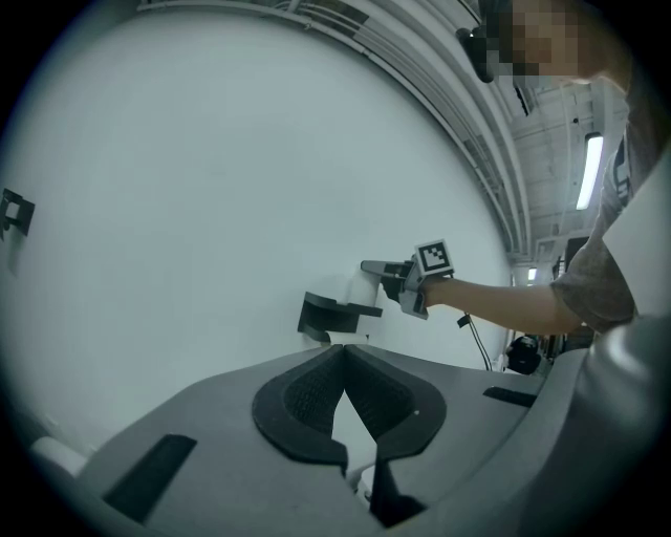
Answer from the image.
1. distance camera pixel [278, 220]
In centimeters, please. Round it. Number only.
34
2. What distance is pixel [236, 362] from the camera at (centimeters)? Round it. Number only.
28
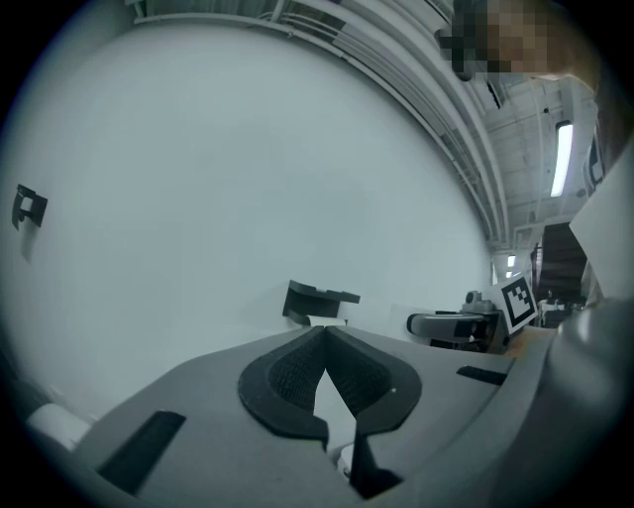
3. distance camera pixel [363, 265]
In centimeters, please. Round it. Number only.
50
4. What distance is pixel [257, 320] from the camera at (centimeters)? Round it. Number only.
34
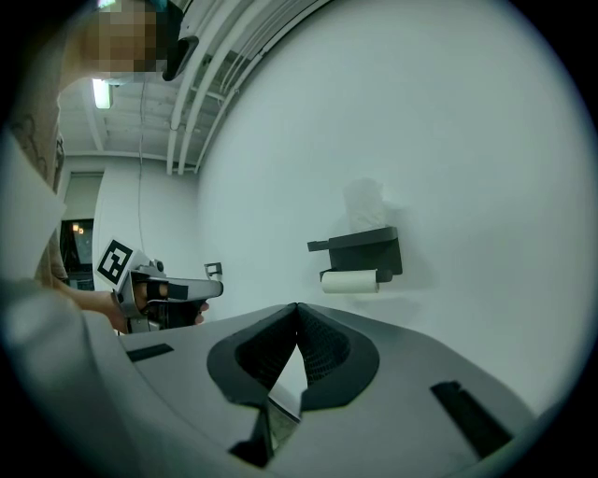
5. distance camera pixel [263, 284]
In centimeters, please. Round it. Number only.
60
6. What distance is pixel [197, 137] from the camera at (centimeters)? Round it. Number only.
147
